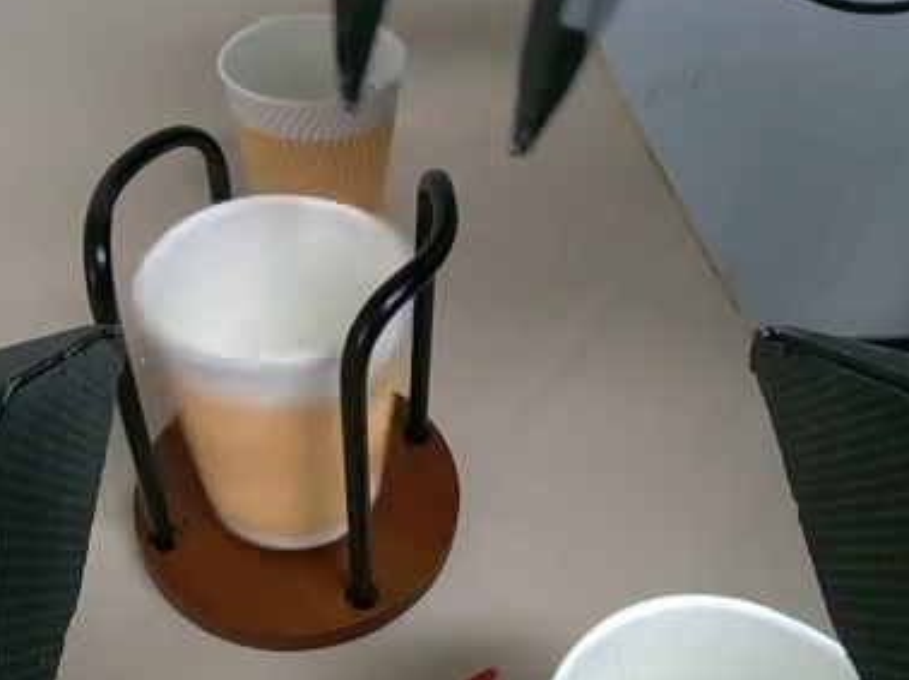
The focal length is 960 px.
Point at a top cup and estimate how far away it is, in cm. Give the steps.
Location: (313, 147)
Edges: (230, 93), (392, 119)
Size in pixels = √((392 − 230)² + (119 − 93)²) = 164 px
Real size ≈ 6.3 cm
Depth = focal length × real size / size in pixels = 960 × 6.3 / 164 = 36.9 cm
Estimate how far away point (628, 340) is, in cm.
36.7
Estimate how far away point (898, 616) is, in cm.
7.8
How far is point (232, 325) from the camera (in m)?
0.278
